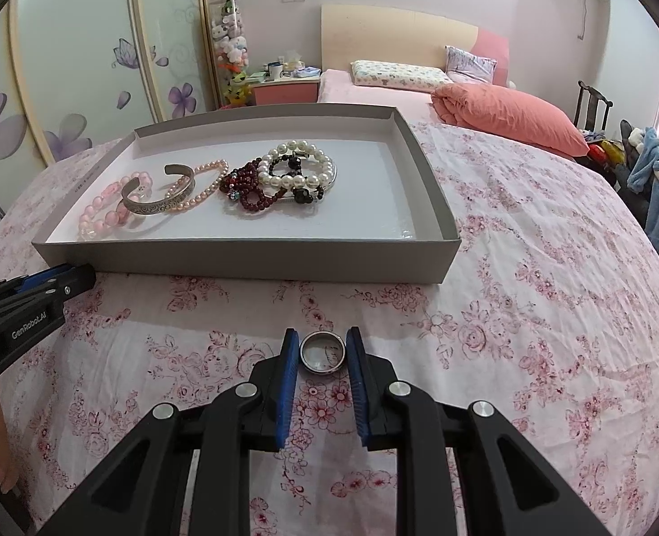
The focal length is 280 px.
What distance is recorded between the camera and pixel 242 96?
1670mm

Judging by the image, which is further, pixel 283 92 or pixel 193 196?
pixel 283 92

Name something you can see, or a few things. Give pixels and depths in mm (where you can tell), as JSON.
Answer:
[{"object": "silver ring", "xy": [322, 352]}, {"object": "flowered cloth", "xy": [524, 335], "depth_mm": 126}]

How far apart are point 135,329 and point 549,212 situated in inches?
13.59

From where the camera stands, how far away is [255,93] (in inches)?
62.14

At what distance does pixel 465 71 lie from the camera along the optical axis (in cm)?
145.0

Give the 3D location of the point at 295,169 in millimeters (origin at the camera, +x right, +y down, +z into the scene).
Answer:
(-27, -81, 216)

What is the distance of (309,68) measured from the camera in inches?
63.18

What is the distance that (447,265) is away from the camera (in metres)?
0.135

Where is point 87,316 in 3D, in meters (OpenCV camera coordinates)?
(-0.163, 0.033, 0.131)

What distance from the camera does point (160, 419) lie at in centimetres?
5.6

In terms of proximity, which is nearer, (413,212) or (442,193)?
(442,193)

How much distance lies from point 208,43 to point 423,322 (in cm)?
235.5

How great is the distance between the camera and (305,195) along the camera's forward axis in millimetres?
182

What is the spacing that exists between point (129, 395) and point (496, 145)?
1.419ft

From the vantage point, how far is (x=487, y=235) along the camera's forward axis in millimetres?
177

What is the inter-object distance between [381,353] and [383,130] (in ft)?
0.764

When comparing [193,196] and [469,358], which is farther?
[193,196]
